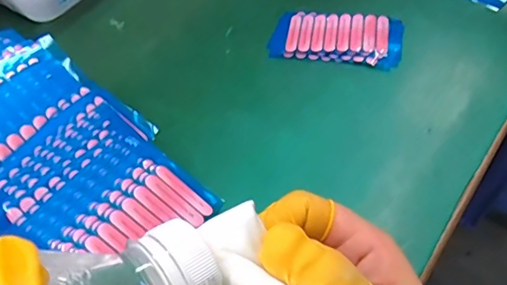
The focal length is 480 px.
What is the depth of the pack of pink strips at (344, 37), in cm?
44.4
